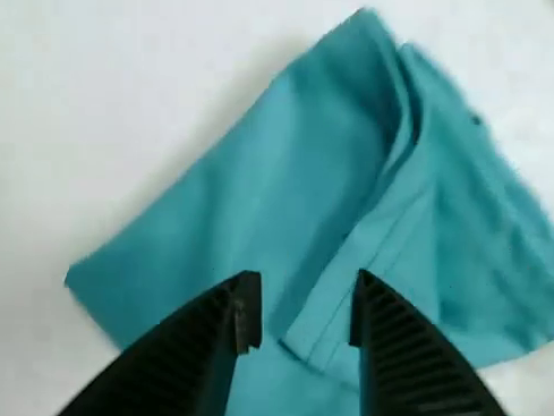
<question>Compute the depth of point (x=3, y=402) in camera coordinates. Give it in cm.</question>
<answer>Approx. 23.3 centimeters.</answer>
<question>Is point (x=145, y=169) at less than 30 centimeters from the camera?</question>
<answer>Yes.</answer>
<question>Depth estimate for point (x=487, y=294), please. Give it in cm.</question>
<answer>Approx. 20.0 centimeters.</answer>
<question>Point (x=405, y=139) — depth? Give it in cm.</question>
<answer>Approx. 19.7 centimeters.</answer>
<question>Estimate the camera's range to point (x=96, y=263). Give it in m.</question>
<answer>Approx. 0.208 meters.</answer>
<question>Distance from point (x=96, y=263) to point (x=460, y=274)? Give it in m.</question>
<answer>Approx. 0.146 meters.</answer>
